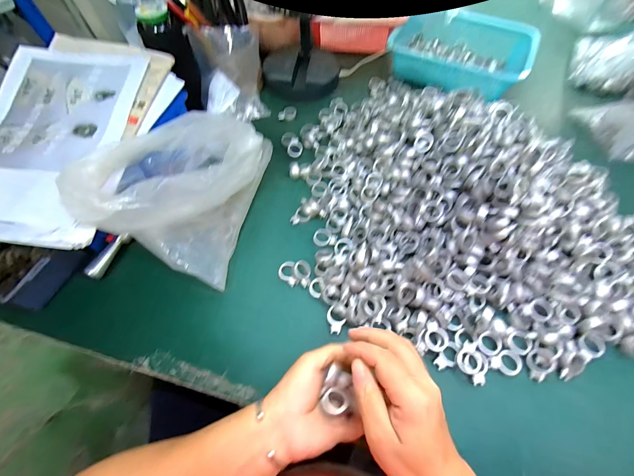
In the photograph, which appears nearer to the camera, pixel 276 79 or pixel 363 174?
pixel 363 174

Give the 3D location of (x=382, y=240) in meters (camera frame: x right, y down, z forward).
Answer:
(0.086, 0.003, 0.382)

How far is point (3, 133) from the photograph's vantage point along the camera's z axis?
405 millimetres

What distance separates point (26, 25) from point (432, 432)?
7.649ft

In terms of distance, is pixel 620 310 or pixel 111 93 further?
pixel 111 93

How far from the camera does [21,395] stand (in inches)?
41.77

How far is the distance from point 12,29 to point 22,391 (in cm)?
168.7

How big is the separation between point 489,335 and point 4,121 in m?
0.72

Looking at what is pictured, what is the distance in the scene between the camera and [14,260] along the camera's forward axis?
1.169 feet

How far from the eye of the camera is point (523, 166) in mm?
394

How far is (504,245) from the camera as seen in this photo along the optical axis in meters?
0.38

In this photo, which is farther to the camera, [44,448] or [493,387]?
[44,448]

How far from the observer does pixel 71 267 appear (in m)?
0.40

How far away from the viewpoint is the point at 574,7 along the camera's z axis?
73.5 centimetres

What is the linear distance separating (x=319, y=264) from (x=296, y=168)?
174mm

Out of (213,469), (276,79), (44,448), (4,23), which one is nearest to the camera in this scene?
(213,469)

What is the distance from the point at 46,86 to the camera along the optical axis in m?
0.43

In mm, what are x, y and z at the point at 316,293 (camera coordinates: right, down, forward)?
(-1, 74, 383)

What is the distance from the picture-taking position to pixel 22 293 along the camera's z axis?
35.4 cm

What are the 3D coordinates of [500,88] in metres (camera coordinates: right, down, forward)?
(0.357, -0.291, 0.561)

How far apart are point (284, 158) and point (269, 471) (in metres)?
0.43

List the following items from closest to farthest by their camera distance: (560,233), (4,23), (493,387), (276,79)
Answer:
(493,387), (560,233), (276,79), (4,23)

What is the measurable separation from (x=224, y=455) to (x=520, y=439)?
30.3 centimetres
